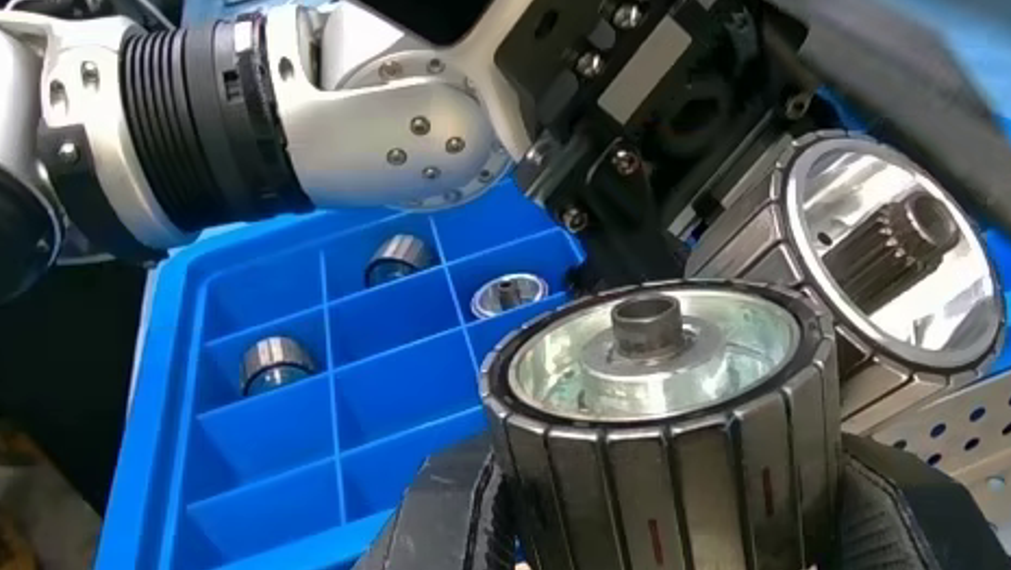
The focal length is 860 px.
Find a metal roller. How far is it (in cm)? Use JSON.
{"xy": [664, 414], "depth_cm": 7.8}
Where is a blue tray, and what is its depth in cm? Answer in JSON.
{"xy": [248, 503], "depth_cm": 29.4}
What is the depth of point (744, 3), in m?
0.142
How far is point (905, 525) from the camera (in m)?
0.073
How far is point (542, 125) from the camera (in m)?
0.156
